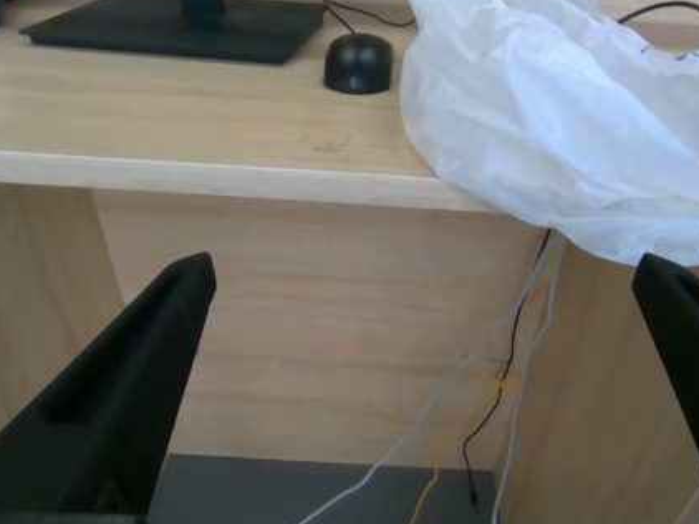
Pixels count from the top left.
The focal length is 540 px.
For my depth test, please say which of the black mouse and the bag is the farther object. the black mouse
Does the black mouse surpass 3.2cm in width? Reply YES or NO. YES
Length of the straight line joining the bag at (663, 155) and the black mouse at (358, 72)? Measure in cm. roughly 24.4cm
